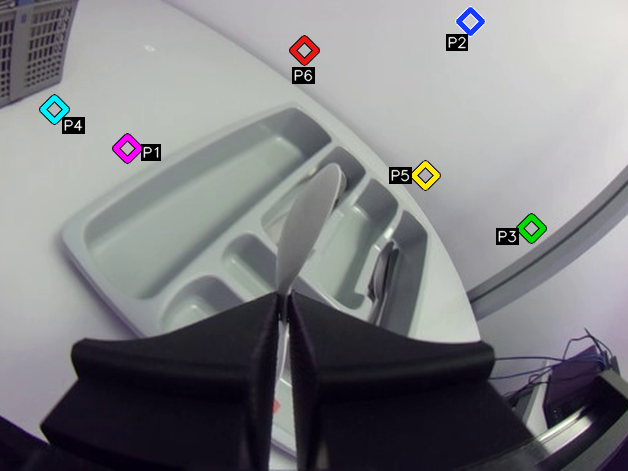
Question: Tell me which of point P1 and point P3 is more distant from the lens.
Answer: Point P3

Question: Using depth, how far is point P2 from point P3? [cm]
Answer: 53.2 cm

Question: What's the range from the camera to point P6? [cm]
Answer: 57.8 cm

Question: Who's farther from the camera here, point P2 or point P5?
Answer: Point P5

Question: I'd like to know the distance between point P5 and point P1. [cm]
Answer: 62.5 cm

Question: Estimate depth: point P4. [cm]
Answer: 20.9 cm

